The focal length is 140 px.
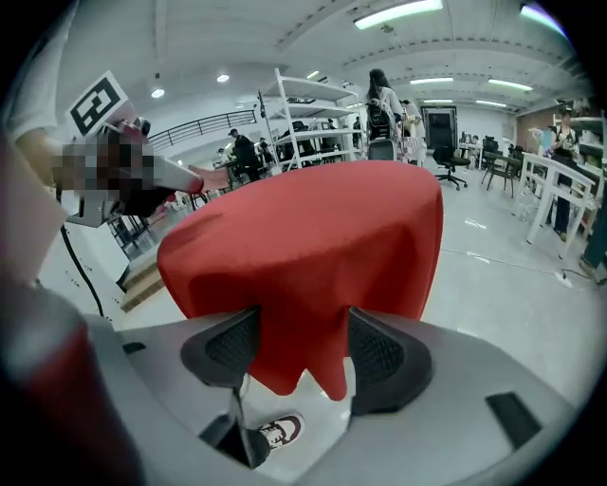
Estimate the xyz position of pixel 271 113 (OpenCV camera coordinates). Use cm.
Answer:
(-50.7, -186.5, 165.4)

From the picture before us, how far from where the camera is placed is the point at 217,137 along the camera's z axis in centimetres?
513.6

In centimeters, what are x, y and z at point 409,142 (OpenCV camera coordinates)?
(114.3, -108.7, 119.7)

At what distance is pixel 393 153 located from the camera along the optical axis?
3.999ft

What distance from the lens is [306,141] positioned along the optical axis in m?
2.511

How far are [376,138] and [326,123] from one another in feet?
3.860

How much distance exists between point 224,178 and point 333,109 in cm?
227.1

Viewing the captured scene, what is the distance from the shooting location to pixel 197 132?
4499mm

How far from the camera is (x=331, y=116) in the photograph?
2.327m

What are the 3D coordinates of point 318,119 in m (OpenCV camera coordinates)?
(0.190, -1.950, 1.882)

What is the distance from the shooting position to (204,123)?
450.8cm

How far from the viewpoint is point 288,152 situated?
2.842 metres

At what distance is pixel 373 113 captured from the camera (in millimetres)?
1092

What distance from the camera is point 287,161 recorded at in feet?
6.958

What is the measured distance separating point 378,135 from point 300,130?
1.655 m
